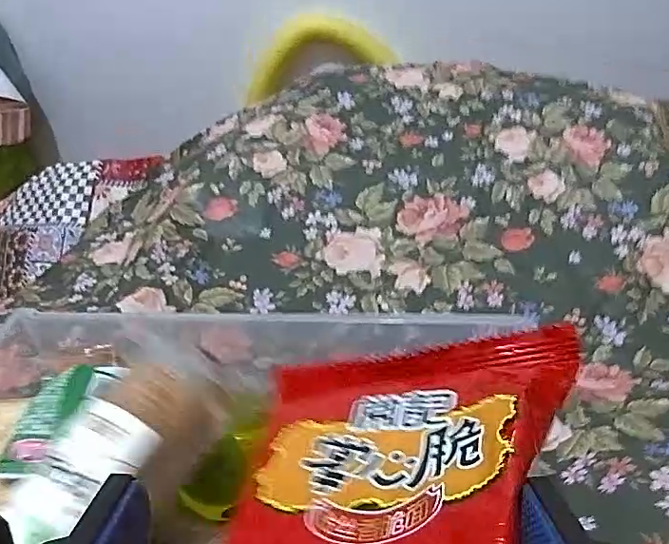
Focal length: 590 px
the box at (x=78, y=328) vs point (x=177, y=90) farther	Point (x=177, y=90).
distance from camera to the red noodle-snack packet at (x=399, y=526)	11.2 centimetres.
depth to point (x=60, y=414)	18.8 centimetres.
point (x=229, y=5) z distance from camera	138.9 centimetres.
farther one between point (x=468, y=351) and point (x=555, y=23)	Point (x=555, y=23).
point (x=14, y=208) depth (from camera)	102.1 centimetres.
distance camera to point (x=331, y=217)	52.1 centimetres.
